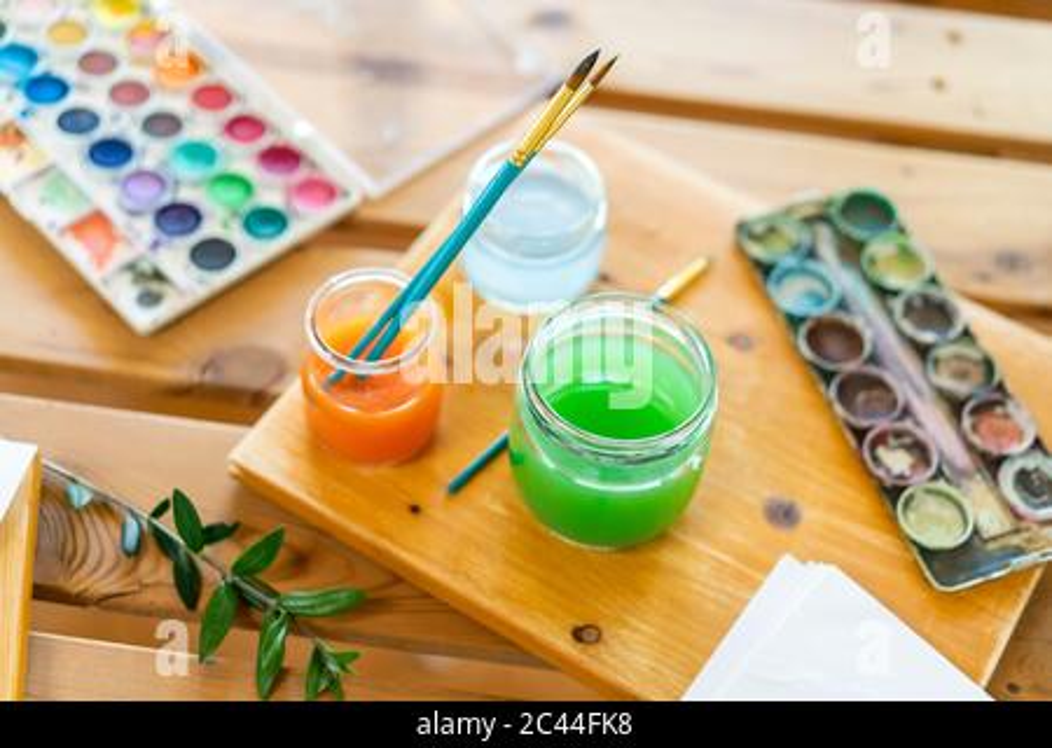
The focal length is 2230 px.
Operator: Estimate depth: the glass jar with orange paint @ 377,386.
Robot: Looks like 800 millimeters.
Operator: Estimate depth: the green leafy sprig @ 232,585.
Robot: Looks like 793 millimeters.
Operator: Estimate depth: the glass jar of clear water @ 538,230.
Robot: Looks like 848 millimeters.
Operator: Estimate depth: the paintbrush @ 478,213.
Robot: Looks like 746 millimeters.
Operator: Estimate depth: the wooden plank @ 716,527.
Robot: Looks like 812 millimeters.
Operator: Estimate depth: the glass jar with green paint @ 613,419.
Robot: Looks like 791 millimeters.
